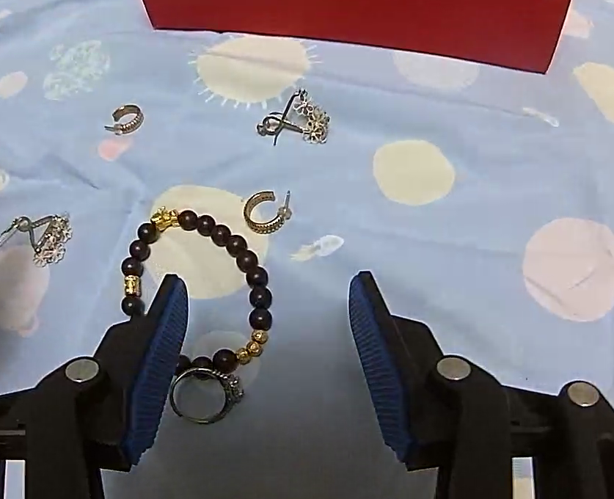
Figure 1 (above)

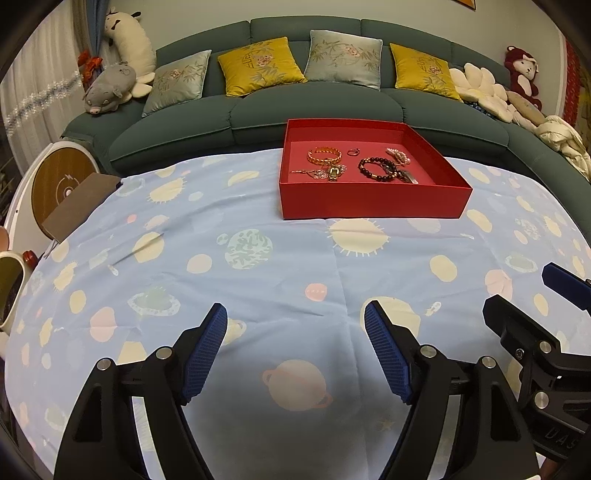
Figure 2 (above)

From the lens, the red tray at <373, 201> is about 24cm away.
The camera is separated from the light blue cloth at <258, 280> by 21cm.
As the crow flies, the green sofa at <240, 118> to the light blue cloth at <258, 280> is 80cm.
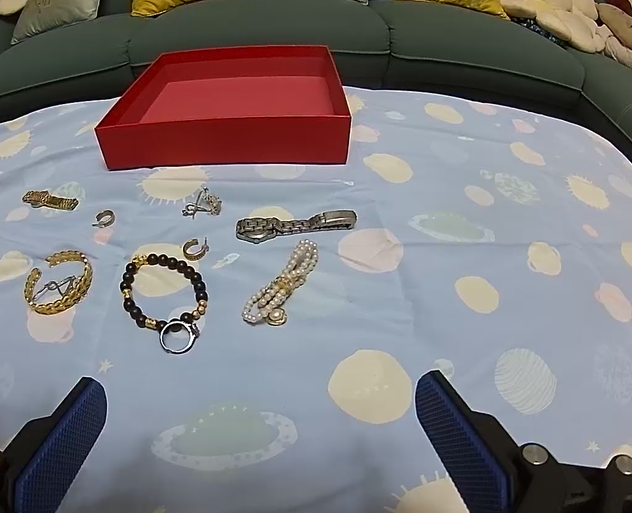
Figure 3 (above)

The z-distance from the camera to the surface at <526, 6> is 100cm.
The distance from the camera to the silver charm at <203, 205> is 29cm.
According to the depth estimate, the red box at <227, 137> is 32cm from the camera.
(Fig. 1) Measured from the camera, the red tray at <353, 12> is 20cm away.
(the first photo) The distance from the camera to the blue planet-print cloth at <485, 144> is 18cm.
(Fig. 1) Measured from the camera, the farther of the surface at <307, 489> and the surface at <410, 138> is the surface at <410, 138>.
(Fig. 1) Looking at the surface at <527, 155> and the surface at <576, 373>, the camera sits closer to the surface at <576, 373>.
